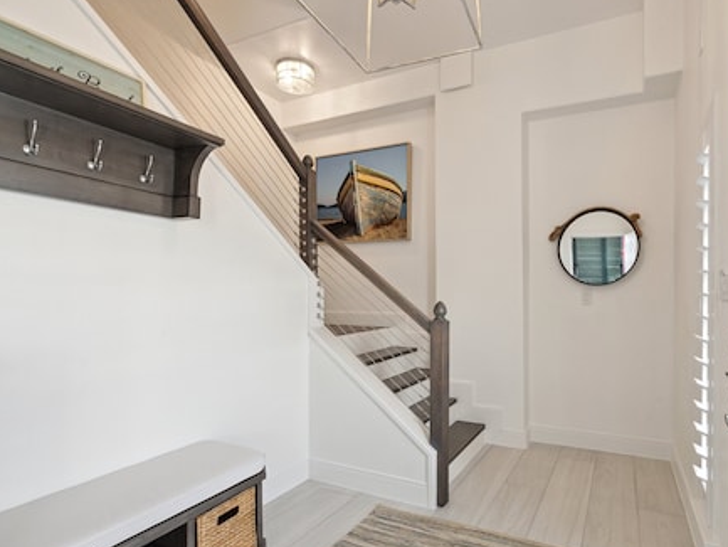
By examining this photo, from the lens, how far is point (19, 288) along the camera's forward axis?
1602mm

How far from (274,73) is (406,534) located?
12.9 ft

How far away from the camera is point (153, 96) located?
6.80 ft

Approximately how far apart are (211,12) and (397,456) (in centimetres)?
369

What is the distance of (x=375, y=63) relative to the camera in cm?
379

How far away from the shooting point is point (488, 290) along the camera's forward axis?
3223mm

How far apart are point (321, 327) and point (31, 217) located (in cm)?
158

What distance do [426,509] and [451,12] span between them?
11.0 feet

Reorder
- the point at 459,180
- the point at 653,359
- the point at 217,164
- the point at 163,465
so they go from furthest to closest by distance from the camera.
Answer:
the point at 459,180 → the point at 653,359 → the point at 217,164 → the point at 163,465

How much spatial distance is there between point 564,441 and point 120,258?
3.20 m

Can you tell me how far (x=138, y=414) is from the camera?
1885mm

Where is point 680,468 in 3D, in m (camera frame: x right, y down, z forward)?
(2.02, 1.24, 2.25)

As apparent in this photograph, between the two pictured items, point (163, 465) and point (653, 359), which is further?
point (653, 359)

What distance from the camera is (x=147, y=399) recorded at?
1922 mm

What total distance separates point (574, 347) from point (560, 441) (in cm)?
78

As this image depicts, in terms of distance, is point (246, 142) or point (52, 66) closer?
point (52, 66)

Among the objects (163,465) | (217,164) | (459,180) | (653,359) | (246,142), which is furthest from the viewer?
(246,142)

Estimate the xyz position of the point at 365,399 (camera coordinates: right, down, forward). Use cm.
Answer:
(4, 78, 250)

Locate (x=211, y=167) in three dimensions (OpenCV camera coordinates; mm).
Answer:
(-744, -534, 2230)

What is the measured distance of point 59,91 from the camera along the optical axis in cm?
151

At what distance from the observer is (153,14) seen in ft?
11.5

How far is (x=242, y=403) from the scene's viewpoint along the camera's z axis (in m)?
2.34

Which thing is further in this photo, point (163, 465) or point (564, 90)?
point (564, 90)
